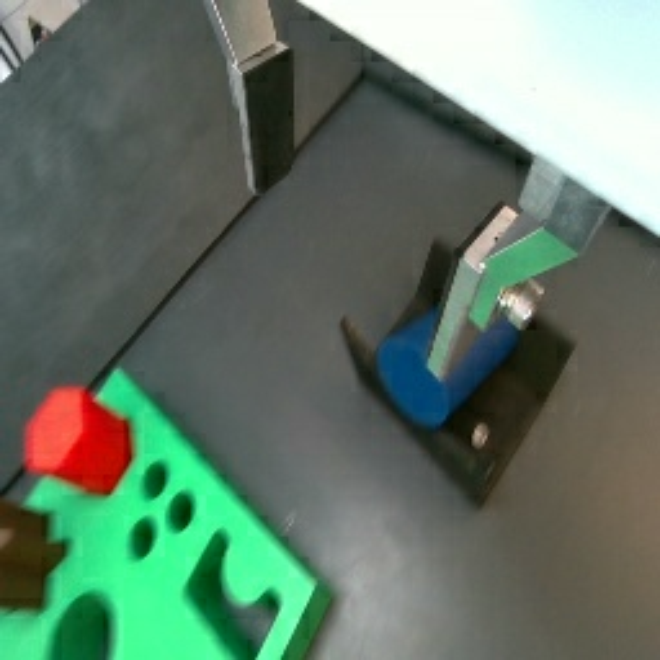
Estimate how far from the lens the spot at (612, 467) is.
27 cm
Estimate how far from the lens the spot at (223, 449) is.
35 cm
Estimate how far from the lens the spot at (625, 429) is.
28 cm
Estimate how far from the lens the spot at (302, 76) is.
46 cm
Estimate how far from the lens the spot at (424, 638) is.
27 cm
Estimate how far from the lens the spot at (388, 132) is.
45 cm
From the camera, how far is the spot at (488, 534)?
28 cm
How far are the spot at (488, 534) and the spot at (223, 449) from each other?
22 cm
